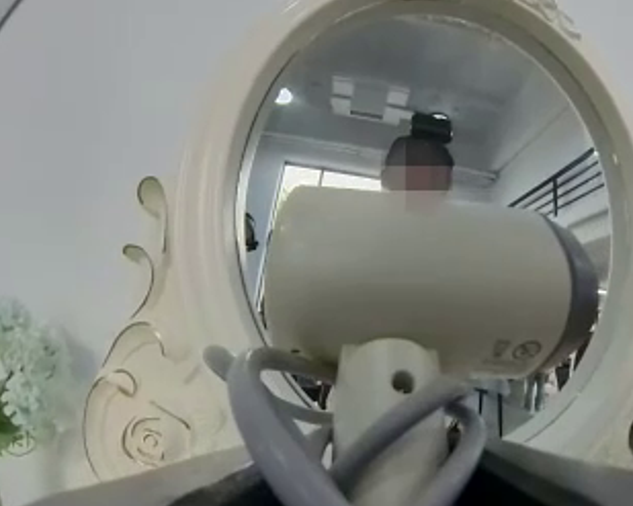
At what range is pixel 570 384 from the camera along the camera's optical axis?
9.63 inches

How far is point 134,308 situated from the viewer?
261mm

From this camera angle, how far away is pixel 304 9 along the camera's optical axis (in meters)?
0.307

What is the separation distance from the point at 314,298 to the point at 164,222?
0.716 feet

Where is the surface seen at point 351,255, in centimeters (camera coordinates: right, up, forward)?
(1.1, -0.1, 10.1)

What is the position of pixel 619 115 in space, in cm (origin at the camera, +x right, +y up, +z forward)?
(37.3, 18.9, 26.5)

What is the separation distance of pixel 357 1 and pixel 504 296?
39.7cm

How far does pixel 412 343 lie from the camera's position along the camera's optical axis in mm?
96

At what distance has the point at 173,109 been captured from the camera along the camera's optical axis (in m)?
0.306

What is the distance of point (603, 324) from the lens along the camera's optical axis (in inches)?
9.94

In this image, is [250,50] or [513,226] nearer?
[513,226]

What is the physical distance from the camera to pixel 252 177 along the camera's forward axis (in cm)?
30.2

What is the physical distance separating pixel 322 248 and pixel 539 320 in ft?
0.269

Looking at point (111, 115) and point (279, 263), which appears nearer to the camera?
point (279, 263)

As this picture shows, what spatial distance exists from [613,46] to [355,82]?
0.422 metres

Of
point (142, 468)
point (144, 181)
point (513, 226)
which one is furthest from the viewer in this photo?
point (144, 181)

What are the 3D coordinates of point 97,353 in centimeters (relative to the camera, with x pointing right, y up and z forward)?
(-20.5, -8.7, 25.6)

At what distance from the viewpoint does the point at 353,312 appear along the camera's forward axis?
9.8cm

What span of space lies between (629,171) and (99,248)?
0.599m

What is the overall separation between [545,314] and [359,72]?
0.343 meters

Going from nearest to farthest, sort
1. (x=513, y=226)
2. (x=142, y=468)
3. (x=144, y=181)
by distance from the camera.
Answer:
1. (x=513, y=226)
2. (x=142, y=468)
3. (x=144, y=181)

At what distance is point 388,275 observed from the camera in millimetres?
97
